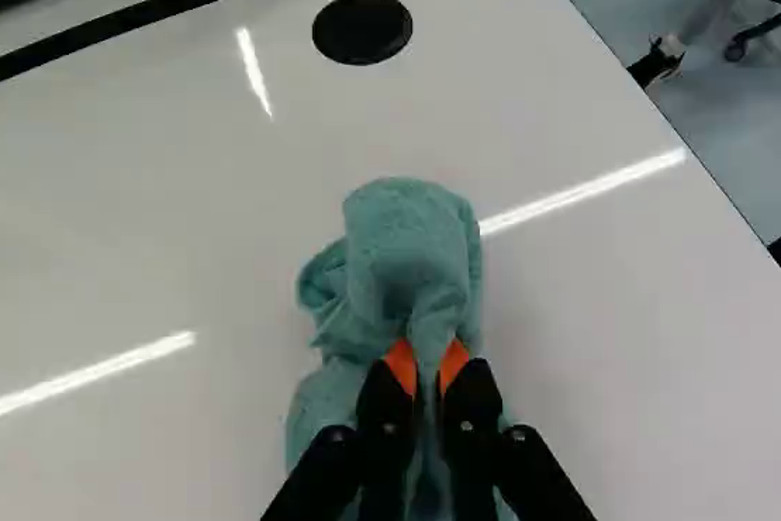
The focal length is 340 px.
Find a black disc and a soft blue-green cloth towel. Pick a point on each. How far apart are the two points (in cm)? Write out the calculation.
Black disc: at (360, 30), depth ~ 29.6 cm
Soft blue-green cloth towel: at (401, 276), depth ~ 14.5 cm
Offset in the image plane ~ 23.1 cm
Depth offset = 29.6 - 14.5 = 15.1 cm
Straight-line distance = sqrt(offset in the image plane**2 + depth offset**2) = sqrt(23.1**2 + 15.1**2) = 27.6 cm
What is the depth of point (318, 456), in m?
0.113
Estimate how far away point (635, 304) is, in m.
0.222
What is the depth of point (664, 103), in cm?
123.8
